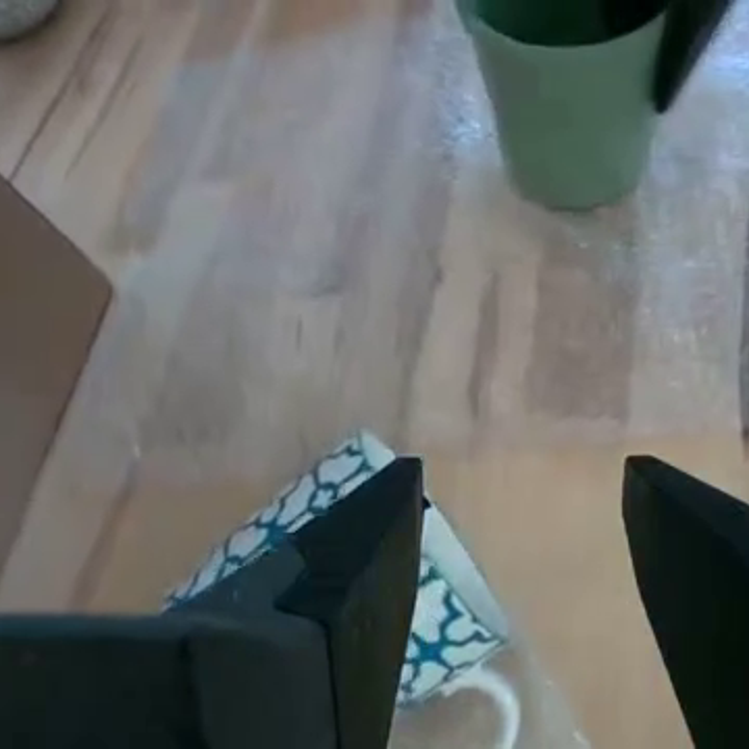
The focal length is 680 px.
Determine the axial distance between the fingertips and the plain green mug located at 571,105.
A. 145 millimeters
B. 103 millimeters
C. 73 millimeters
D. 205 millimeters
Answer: D
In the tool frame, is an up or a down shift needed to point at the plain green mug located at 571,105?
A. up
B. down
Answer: A
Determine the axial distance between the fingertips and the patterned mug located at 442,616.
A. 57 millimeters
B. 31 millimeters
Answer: A
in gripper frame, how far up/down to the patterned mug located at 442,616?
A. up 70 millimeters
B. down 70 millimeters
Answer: B
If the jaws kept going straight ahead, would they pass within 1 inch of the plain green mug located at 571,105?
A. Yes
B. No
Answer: B
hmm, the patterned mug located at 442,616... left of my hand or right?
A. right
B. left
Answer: B
